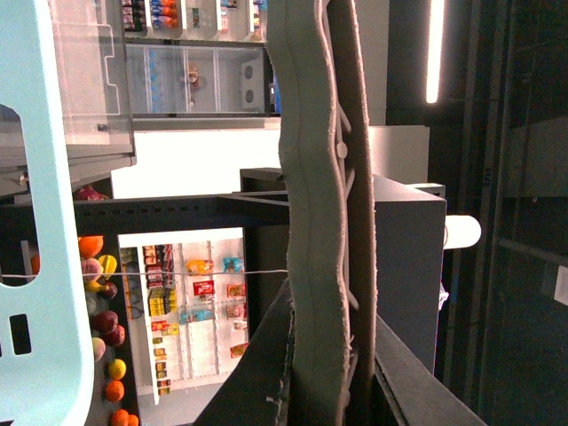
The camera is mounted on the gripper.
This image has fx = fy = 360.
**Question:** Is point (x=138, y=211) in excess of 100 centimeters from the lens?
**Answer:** no

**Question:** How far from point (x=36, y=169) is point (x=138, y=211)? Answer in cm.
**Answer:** Estimated: 47.4 centimeters.

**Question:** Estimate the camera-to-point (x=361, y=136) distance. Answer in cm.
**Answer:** The depth is 6.9 centimeters.

